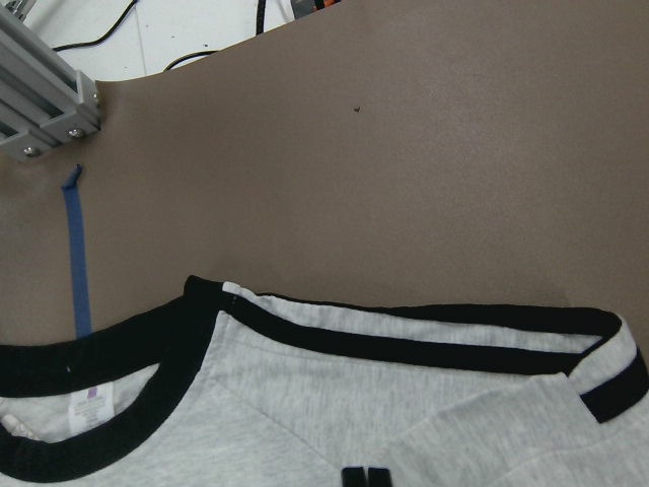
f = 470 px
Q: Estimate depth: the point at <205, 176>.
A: ~11.0 inches
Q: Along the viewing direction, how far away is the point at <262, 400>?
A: ~9.1 inches
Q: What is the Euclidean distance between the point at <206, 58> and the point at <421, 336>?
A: ~8.8 inches
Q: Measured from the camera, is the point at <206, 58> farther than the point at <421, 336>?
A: Yes
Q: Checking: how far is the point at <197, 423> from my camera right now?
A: ~9.3 inches
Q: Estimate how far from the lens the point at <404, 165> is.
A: ~10.1 inches
